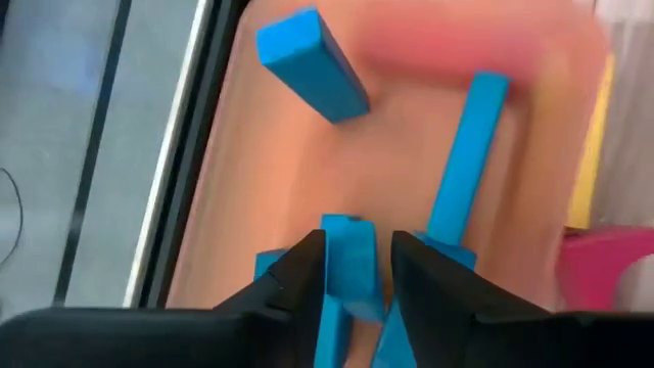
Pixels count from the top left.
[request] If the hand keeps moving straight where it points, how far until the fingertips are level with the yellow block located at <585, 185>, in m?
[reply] 0.030 m
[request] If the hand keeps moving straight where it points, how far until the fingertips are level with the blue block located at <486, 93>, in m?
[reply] 0.041 m
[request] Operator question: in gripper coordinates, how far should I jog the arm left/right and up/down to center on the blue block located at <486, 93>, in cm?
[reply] 5.3 cm right and 4.6 cm up
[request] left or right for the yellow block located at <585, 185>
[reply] Right
